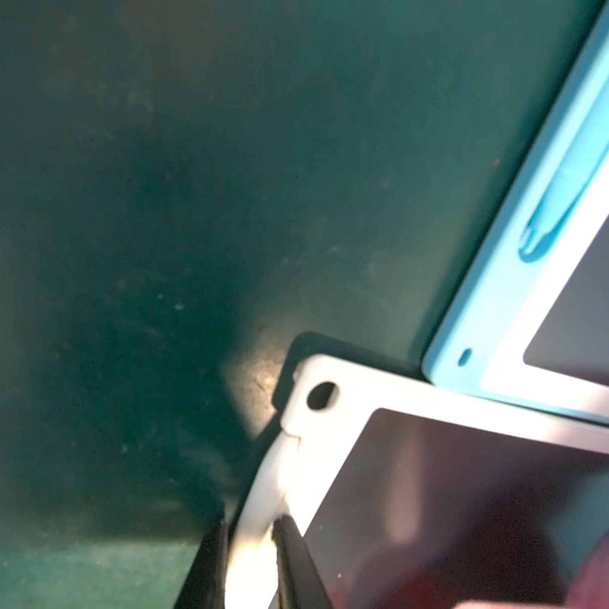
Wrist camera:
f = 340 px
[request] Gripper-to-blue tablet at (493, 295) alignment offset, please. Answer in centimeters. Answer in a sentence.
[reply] The end effector points straight at the blue tablet at (493, 295) after shifting 5.3cm to the right and 5.6cm up.
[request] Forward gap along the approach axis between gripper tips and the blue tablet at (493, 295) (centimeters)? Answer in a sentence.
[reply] The blue tablet at (493, 295) lies ahead of the gripper tips, along the gripper axis, by 0.7cm.
